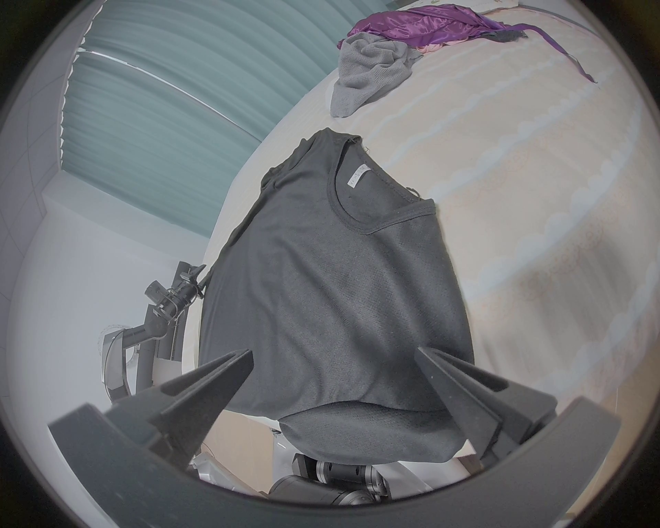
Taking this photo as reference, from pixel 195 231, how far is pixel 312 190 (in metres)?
2.717

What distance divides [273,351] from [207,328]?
339mm

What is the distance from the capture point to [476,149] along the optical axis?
11.2 centimetres

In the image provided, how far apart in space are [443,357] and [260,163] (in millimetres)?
858

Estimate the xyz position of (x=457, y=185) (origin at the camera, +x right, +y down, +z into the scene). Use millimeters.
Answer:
(105, -64, 119)

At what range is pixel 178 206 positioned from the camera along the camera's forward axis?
1747mm

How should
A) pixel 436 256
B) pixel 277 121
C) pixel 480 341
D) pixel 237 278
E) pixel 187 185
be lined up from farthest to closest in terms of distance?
pixel 187 185
pixel 277 121
pixel 237 278
pixel 436 256
pixel 480 341

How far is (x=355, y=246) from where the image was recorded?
0.167m

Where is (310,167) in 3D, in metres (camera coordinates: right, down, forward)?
(-0.034, -0.171, 0.293)

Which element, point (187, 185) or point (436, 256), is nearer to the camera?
point (436, 256)

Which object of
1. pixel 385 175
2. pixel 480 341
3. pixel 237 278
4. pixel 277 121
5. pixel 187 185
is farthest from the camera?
pixel 187 185

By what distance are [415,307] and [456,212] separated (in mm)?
79

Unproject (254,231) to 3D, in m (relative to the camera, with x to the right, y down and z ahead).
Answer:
(-0.164, -0.070, 0.369)

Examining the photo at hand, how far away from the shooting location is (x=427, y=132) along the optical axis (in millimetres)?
154

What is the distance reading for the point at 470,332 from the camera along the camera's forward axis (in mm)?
87

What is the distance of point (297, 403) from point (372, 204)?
0.207 m

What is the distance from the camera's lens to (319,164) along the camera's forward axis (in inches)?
10.74

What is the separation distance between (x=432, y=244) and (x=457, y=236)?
0.064 feet

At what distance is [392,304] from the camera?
0.402ft

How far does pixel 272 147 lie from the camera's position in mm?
648

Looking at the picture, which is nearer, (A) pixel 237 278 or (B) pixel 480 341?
(B) pixel 480 341

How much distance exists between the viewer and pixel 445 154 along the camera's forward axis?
13.2cm
